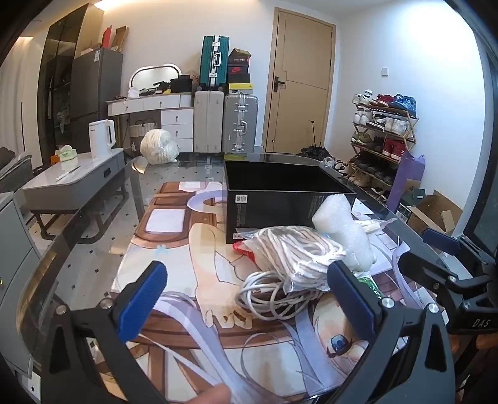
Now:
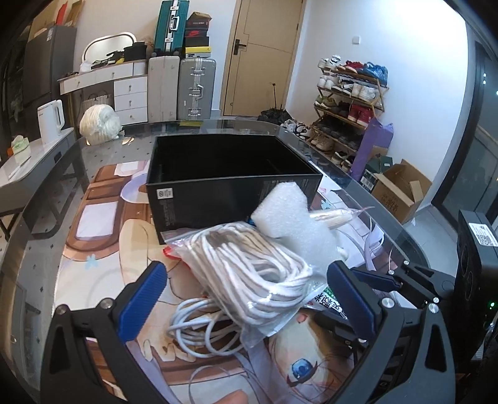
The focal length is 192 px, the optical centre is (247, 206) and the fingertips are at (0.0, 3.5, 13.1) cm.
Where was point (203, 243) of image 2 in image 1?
[268, 233]
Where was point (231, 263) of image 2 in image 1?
[287, 243]
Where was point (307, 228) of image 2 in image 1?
[352, 228]
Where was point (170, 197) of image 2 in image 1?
[245, 202]
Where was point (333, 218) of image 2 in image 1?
[365, 226]
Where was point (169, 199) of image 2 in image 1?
[243, 203]
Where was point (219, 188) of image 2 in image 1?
[280, 200]
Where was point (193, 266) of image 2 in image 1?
[258, 249]
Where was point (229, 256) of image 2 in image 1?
[286, 240]
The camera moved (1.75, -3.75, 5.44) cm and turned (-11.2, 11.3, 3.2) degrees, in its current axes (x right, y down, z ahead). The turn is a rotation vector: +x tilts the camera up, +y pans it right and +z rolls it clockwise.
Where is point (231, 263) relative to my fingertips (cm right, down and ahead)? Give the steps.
Same point in image 1: (287, 243)
Lens distortion: small
Without the rotation = (287, 243) rotated by (11.2, -11.3, -3.2) degrees = (249, 203)
Disparity in y = 203 - 263 = -60 px
Pixels from centre = 203 - 206 = -3 px
Depth = (focal length × move down - pixels from centre × move ahead) / disparity = (192 × (-3.75) - (-3) × 5.44) / (-60) = (-720 - (-16.32)) / (-60) = -703.68 / (-60) = 11.7 cm
Right of the camera = (x - centre x) × depth / focal length = (231 - 247) × 11.7 / 192 = -1.0 cm
Down from the camera = (y - centre y) × depth / focal length = (263 - 206) × 11.7 / 192 = 3.5 cm
From the fingertips = (right, down, depth) - fingertips = (-1.0, 3.5, 11.7) - (0.0, 3.5, 13.1) = (-1.0, 0.0, -1.4) cm
Would the fingertips close on that exact spot? yes
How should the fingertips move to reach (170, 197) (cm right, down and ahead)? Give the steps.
Same point in image 1: (245, 202)
Lens distortion: too large to triangulate
Estimated depth ≈ 15.2 cm
Right of the camera ≈ -6.5 cm
Down from the camera ≈ -0.8 cm
From the fingertips = (right, down, depth) - fingertips = (-6.5, -0.8, 15.2) - (0.0, 3.5, 13.1) = (-6.5, -4.3, 2.1) cm
Would the fingertips close on that exact spot? no
